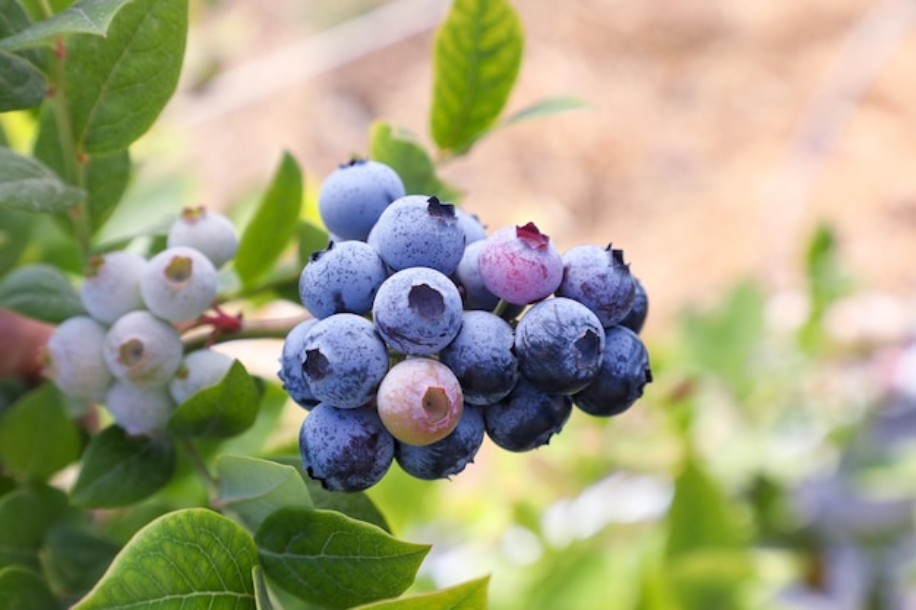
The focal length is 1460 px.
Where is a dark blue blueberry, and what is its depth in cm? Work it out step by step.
Pixel: (419, 234)
Endpoints: (372, 228), (463, 240)
Apparent size = sqrt((463 - 372)**2 + (240 - 228)**2) = 92 px
True size ~ 1.5 cm
Distance = focal length * true size / apparent size = 1460 * 1.5 / 92 = 23.8 cm
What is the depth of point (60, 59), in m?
0.27
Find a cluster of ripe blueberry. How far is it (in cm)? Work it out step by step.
Pixel: (448, 335)
Endpoints: (287, 335), (641, 326)
Apparent size = sqrt((641 - 287)**2 + (335 - 326)**2) = 354 px
True size ~ 5.8 cm
Distance = focal length * true size / apparent size = 1460 * 5.8 / 354 = 23.9 cm
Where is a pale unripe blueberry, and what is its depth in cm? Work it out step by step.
Pixel: (420, 401)
Endpoints: (419, 357), (420, 443)
Apparent size = sqrt((420 - 419)**2 + (443 - 357)**2) = 86 px
True size ~ 1.4 cm
Distance = focal length * true size / apparent size = 1460 * 1.4 / 86 = 23.8 cm
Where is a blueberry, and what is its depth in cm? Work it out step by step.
Pixel: (346, 448)
Endpoints: (300, 429), (389, 465)
Apparent size = sqrt((389 - 300)**2 + (465 - 429)**2) = 96 px
True size ~ 1.6 cm
Distance = focal length * true size / apparent size = 1460 * 1.6 / 96 = 24.3 cm
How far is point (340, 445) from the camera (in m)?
0.23
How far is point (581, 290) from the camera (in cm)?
24.2
